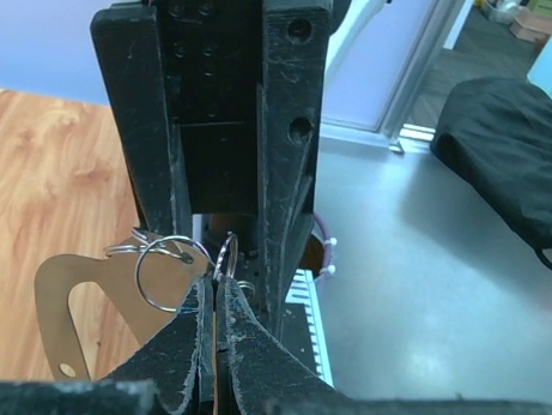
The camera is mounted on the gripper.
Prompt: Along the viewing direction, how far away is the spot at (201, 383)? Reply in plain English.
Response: That's 0.078 meters.

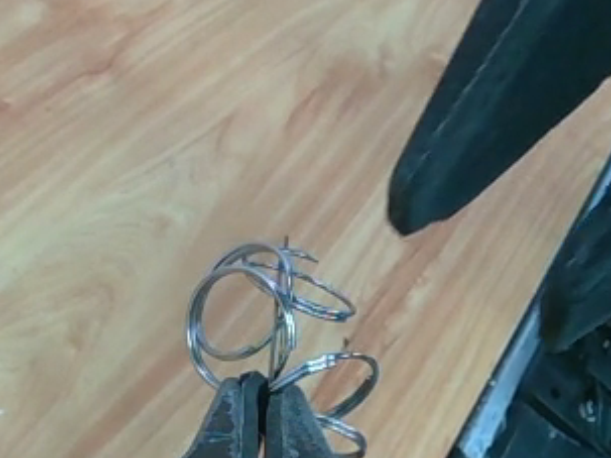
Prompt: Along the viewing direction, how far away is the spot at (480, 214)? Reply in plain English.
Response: That's 0.507 meters.

